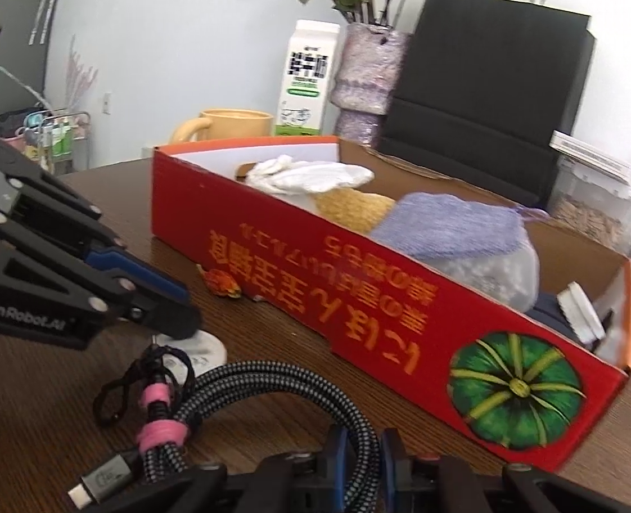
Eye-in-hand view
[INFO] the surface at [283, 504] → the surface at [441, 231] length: 17.2 cm.
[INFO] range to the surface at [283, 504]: 6.9 cm.
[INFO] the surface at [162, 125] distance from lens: 122.6 cm.
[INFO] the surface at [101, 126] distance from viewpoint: 154.0 cm.
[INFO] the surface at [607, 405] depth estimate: 12.5 cm.
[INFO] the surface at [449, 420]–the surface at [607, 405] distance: 7.6 cm.
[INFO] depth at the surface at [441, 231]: 21.3 cm.
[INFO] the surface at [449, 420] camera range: 17.7 cm.
